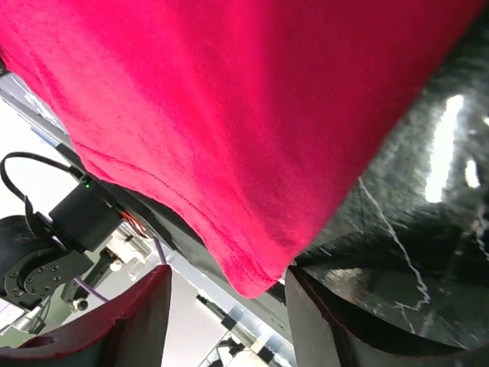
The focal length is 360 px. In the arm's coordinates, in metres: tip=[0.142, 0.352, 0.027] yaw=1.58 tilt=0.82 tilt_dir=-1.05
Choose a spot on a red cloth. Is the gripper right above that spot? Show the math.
Red cloth: at (241, 112)
Where the gripper would land: (237, 261)
Gap right in the picture ≈ -0.006 m
Gap up in the picture ≈ 0.087 m
Picture right, in the arm's axes = (cos(yaw), sin(yaw)) = (cos(1.58), sin(1.58)) = (-0.009, 1.000)
Picture up, in the arm's axes = (-sin(yaw), cos(yaw)) = (-1.000, -0.009)
Move = gap right * picture right + gap up * picture up = -0.006 * (-0.009, 1.000) + 0.087 * (-1.000, -0.009) = (-0.087, -0.007) m
Goal = tip + move = (0.142, 0.352) + (-0.087, -0.007) = (0.055, 0.345) m
Distance to move = sqrt((-0.087)^2 + (-0.007)^2) = 0.087 m
Lined up (within 0.02 m)? 0.087 >= 0.02, so no
